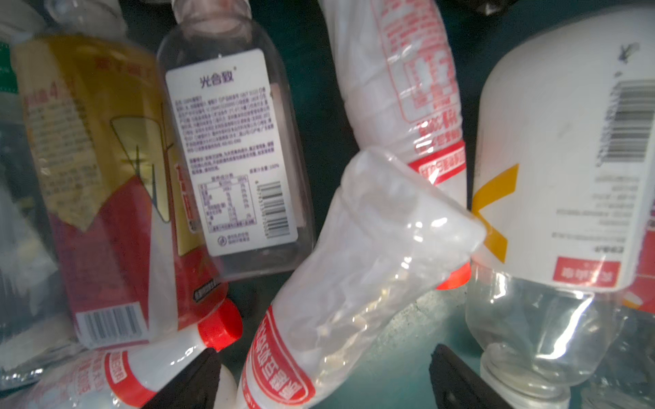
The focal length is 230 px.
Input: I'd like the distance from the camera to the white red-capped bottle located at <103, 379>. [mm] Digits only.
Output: 141
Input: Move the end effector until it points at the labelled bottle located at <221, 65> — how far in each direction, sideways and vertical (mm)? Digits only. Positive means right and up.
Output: -49, 101
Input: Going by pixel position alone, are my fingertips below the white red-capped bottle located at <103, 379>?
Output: no
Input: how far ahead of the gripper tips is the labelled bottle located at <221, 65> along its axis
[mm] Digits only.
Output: 73
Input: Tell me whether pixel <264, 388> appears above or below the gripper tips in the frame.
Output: below
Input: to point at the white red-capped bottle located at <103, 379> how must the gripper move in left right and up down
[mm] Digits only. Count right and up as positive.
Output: -136, -59
